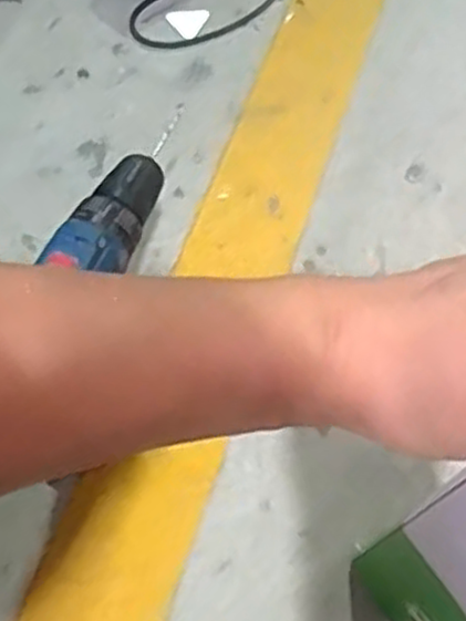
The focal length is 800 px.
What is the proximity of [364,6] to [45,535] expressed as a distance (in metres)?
0.649

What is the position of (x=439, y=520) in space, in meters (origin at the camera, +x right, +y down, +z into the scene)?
(0.114, 0.114, 0.455)

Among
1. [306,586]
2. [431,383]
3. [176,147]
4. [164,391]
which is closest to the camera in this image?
[431,383]

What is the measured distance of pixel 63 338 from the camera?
0.777 feet

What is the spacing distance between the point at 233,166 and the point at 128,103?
14.2cm

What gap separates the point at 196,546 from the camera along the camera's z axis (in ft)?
2.025

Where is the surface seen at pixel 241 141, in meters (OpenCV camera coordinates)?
(0.009, -0.173, 0.806)

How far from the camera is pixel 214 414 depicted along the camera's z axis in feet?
0.829

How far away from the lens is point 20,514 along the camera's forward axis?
631 millimetres

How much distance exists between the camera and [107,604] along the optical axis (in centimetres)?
60.2

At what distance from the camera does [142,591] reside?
605 mm

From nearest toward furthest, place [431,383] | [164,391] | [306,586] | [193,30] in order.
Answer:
[431,383] < [164,391] < [306,586] < [193,30]

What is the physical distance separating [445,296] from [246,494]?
1.429 feet

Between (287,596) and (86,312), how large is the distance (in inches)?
16.72

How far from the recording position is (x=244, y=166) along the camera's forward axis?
0.795 meters

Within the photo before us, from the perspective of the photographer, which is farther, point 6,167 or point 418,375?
point 6,167

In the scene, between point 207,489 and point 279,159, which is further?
point 279,159

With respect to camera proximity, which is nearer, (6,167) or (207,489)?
(207,489)

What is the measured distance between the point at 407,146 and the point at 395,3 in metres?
0.202

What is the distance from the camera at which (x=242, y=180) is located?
788mm

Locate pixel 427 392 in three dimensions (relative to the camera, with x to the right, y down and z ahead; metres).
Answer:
(0.053, 0.022, 0.221)

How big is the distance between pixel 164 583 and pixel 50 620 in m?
0.083

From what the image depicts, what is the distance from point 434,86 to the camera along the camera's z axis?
2.742ft
